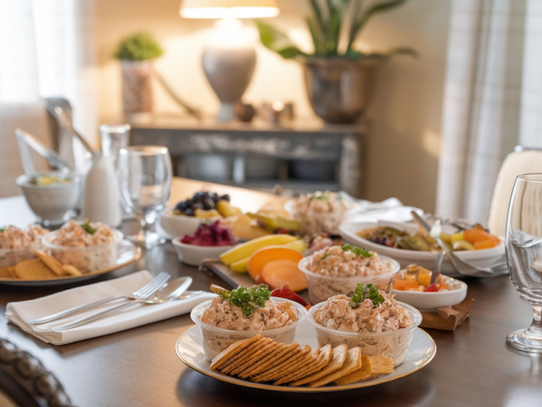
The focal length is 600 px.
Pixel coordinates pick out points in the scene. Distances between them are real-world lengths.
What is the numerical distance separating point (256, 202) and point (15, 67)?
195 cm

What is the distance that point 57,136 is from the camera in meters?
2.37

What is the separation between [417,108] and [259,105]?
963mm

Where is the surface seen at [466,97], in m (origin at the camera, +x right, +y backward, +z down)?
(0.97, -2.96, -0.53)

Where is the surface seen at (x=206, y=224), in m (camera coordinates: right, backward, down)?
(-0.14, -1.32, 0.05)

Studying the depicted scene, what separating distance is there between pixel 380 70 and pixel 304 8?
593 millimetres

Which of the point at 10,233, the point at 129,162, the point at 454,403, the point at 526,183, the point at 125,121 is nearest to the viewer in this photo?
the point at 454,403

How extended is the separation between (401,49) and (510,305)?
8.23 ft

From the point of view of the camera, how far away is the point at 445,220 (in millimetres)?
1366

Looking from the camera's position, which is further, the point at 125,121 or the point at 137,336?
the point at 125,121

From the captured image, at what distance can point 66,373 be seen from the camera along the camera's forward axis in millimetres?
774

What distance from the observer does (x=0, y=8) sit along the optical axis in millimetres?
3042

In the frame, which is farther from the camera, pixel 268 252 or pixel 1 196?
pixel 1 196

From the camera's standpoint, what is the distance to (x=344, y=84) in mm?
3185

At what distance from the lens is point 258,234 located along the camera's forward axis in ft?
4.62

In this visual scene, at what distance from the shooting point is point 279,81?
12.4 ft

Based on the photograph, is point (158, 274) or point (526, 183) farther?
point (158, 274)

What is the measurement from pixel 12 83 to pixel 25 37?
25 centimetres

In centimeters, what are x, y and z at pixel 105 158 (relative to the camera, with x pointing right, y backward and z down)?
(-43, -154, -12)

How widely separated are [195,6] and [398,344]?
2343mm

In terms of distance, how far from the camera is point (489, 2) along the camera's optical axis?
112 inches

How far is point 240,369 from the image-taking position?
702mm

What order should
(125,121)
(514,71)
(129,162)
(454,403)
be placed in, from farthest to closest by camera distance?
(125,121)
(514,71)
(129,162)
(454,403)
